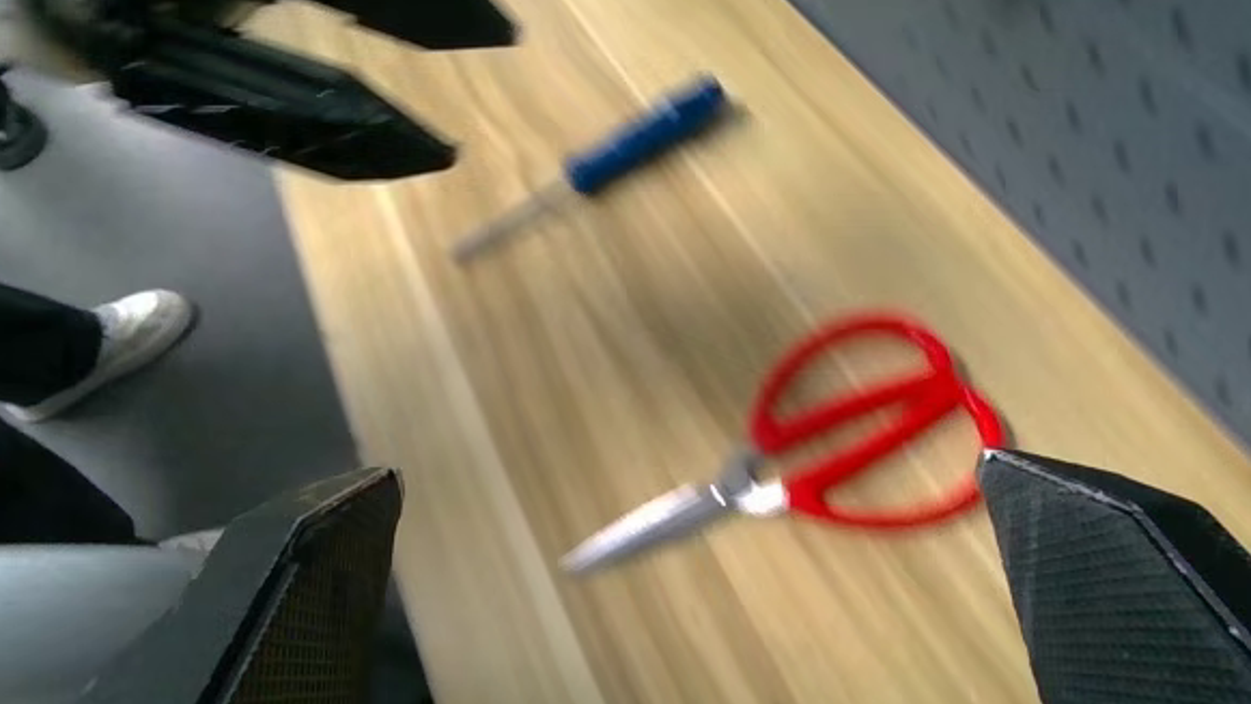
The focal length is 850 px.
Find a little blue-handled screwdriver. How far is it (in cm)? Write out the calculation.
Position in the image: (692, 108)
Endpoints: (453, 253), (722, 91)
Size in pixels = sqrt((722 - 453)**2 + (253 - 91)**2) = 314 px
True size ~ 15.3 cm
Depth = focal length * true size / size in pixels = 850 * 15.3 / 314 = 41.4 cm
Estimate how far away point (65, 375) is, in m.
1.275
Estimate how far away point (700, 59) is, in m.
0.442
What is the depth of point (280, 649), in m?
0.069
